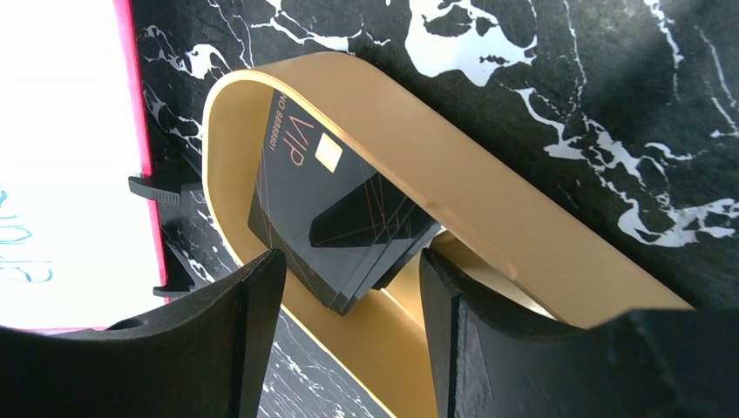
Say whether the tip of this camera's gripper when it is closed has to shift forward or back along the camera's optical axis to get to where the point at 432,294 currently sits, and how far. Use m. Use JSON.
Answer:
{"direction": "back", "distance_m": 0.031}

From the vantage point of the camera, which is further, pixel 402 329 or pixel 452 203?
pixel 402 329

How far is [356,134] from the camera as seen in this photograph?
0.10 meters

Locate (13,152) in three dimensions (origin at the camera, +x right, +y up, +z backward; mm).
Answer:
(-197, 33, -206)

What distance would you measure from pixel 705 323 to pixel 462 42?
0.317 ft

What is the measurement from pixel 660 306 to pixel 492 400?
0.198 feet

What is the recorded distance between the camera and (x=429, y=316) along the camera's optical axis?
123 mm

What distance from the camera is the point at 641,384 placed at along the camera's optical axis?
0.113 ft

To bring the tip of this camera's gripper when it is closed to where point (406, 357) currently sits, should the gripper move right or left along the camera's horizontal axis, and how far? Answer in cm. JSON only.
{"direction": "right", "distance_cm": 2.4}

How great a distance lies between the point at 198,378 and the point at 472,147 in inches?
3.51

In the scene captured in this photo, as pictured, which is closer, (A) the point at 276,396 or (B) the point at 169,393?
(B) the point at 169,393

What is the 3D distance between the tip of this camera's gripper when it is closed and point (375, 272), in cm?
1.5

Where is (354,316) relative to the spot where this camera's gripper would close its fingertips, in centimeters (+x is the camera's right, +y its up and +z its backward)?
(0.1, -2.9, -2.2)

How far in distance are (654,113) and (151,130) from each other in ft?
0.89

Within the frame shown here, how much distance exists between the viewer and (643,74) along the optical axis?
88 mm

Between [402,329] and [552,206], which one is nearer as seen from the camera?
[552,206]

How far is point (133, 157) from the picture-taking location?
220 mm

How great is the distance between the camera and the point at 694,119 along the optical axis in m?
0.09

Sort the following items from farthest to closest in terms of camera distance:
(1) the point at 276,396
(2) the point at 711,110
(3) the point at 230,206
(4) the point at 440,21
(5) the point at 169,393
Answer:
(1) the point at 276,396
(3) the point at 230,206
(4) the point at 440,21
(2) the point at 711,110
(5) the point at 169,393

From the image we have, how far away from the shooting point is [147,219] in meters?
0.27

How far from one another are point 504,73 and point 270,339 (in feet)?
0.36

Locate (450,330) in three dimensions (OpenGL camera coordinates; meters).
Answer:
(0.020, -0.029, -0.093)

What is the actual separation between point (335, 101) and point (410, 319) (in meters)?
0.11

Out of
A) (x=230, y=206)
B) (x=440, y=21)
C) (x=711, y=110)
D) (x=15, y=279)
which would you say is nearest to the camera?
(x=711, y=110)

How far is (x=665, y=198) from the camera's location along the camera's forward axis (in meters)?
0.10

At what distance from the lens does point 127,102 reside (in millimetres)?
192

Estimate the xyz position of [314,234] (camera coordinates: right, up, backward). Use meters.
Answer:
(-0.022, -0.008, -0.147)
